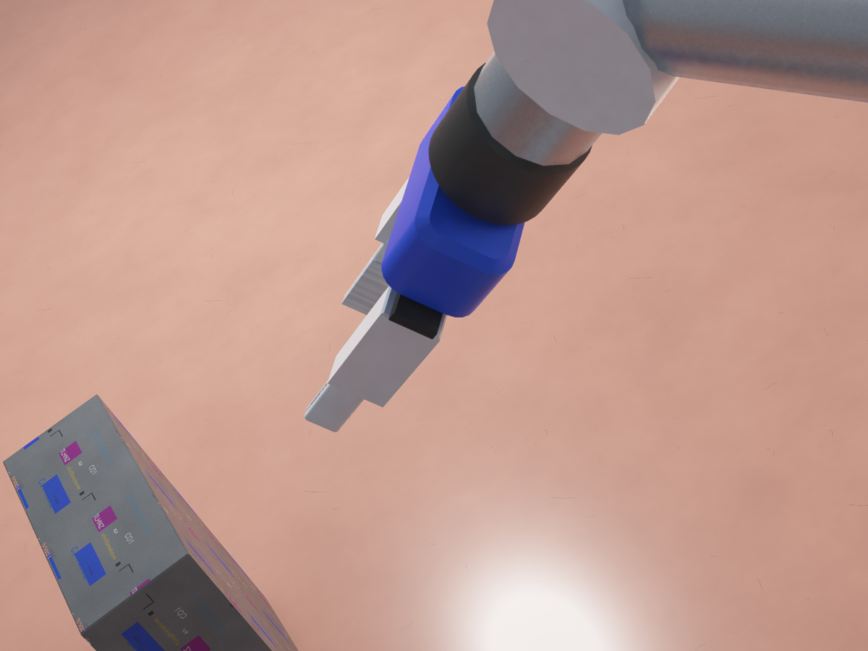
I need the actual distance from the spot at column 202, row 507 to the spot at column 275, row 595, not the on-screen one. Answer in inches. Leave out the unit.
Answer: 4.6
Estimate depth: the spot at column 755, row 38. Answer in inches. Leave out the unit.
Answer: 18.5
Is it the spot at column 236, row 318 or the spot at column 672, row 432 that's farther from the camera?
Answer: spot at column 236, row 318
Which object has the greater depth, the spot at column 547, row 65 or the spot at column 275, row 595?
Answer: spot at column 275, row 595
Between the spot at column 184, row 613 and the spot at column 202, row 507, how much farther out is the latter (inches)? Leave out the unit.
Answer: 12.6
